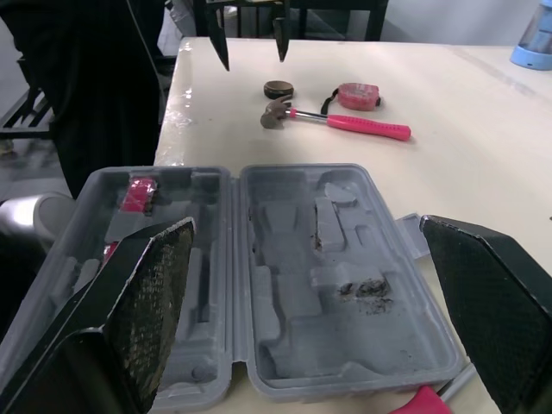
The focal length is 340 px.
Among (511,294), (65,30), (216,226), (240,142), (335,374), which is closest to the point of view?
(511,294)

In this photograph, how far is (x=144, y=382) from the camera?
6.5 centimetres

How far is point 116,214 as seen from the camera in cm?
25.3

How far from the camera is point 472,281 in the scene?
7.6 cm

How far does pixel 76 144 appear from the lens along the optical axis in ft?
2.84

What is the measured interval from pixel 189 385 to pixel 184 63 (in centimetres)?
53.8

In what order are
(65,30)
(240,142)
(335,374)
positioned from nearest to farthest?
(335,374)
(240,142)
(65,30)

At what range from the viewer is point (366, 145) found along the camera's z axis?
0.39 m

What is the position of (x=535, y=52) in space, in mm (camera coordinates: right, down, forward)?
(488, -295, 636)

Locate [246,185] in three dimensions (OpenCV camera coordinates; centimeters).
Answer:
(-2.7, -1.9, 28.9)

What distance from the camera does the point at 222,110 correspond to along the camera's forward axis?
442 millimetres

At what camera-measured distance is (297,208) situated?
0.29 m

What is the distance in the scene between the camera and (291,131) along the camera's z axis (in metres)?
0.41

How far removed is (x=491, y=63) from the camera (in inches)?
26.90

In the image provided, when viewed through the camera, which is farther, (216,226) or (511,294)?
(216,226)

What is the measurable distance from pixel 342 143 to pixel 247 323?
26.1cm

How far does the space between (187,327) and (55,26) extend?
852 mm

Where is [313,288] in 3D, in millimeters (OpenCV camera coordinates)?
(24, 54, 227)

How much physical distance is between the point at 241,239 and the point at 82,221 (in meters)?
0.12

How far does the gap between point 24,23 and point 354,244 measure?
0.89m

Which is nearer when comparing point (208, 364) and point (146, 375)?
point (146, 375)

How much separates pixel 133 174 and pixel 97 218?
0.05 m

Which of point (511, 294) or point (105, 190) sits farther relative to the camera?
point (105, 190)
